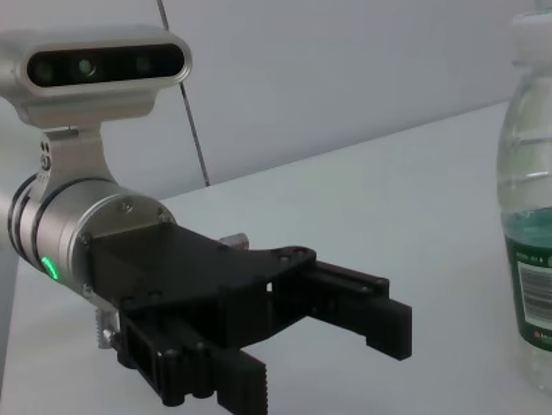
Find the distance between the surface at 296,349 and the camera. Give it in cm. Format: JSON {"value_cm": 48.5}
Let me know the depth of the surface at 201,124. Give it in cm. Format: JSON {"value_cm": 85.1}
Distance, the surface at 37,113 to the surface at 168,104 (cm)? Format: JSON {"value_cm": 49.1}
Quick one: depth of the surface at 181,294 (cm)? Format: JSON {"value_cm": 29.1}
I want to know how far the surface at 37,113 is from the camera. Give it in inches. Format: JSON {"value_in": 13.7}
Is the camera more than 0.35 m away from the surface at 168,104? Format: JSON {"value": true}
